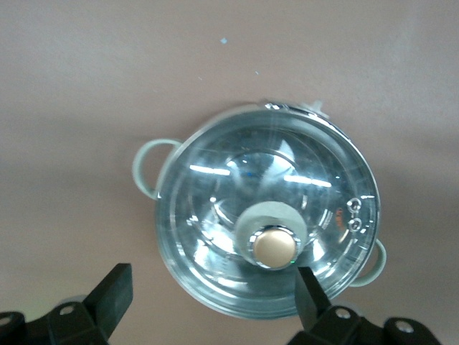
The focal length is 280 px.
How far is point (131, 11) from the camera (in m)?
0.374
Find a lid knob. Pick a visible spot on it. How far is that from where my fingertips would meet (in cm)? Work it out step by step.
Where the fingertips would meet: pixel (214, 280), depth ≈ 16.4 cm
Lid knob: pixel (276, 246), depth ≈ 24.5 cm
Ahead = object depth − fingertip depth = 24.5 − 16.4 = 8.1 cm
Right of the fingertips ≈ 5.0 cm
Down from the fingertips ≈ 0.0 cm
Total distance = √(ahead² + right² + down²) = √(8.1² + 5.0² + 0.0²) = 9.5 cm
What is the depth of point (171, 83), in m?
0.394
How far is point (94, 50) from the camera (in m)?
0.386
